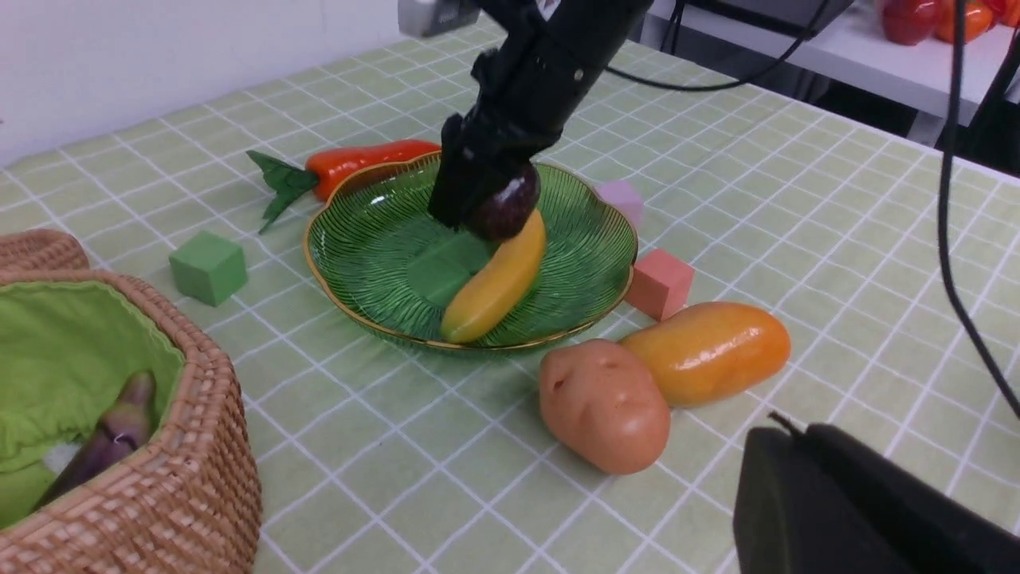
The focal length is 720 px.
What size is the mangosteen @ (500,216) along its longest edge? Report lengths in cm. 5.6 centimeters.
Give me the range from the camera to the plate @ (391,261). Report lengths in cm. 57.3 centimeters.
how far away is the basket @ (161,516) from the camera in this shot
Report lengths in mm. 273 millimeters.
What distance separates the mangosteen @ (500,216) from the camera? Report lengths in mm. 491 millimeters.
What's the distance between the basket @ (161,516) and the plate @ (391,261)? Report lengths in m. 0.322 meters.
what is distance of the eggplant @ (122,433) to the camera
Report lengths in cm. 34.5 centimeters.
